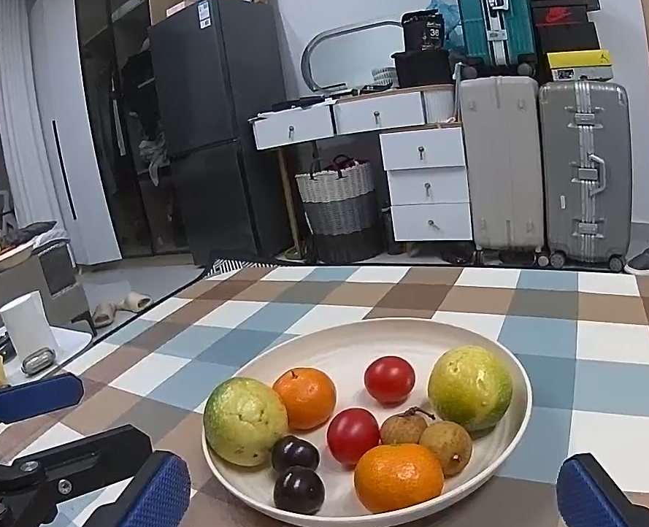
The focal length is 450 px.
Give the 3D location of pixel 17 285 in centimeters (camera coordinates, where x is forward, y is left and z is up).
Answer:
(119.9, 99.6, -2.5)

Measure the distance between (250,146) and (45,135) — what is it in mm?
2256

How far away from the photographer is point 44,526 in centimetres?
21.4

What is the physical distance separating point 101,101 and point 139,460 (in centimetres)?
340.8

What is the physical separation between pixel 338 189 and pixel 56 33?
2862 mm

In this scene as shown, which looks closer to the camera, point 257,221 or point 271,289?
point 271,289

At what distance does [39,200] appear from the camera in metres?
3.205

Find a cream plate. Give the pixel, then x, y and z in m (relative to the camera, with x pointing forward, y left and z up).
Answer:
(353, 344), at (0.343, -0.023, -0.062)

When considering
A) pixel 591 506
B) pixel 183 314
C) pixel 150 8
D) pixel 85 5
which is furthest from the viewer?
pixel 85 5

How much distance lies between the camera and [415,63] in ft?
5.972

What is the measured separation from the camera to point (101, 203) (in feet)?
10.520

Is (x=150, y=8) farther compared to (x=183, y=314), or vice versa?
(x=150, y=8)

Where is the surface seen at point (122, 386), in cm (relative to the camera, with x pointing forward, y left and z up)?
(38.6, 19.6, -11.0)

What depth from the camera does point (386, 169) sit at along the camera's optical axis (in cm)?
196.5

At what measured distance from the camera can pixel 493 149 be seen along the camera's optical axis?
1.720 m

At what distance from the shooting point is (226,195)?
8.095 ft

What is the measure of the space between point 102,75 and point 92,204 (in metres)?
1.046

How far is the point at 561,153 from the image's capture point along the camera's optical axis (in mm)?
1573
